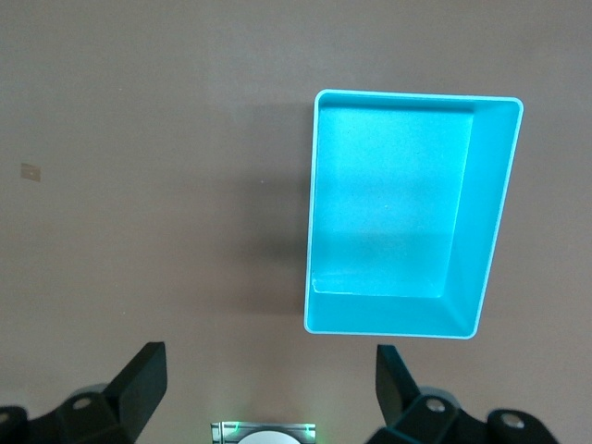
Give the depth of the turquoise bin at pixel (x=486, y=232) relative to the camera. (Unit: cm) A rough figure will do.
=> 47 cm, roughly.
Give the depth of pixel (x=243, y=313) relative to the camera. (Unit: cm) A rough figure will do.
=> 60 cm, roughly.
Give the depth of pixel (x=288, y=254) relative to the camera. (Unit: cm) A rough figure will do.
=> 57 cm, roughly.
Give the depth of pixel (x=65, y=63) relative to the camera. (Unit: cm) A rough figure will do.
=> 49 cm, roughly.
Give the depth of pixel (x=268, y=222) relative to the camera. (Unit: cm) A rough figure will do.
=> 56 cm, roughly.
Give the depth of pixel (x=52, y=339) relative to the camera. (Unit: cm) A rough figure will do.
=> 62 cm, roughly.
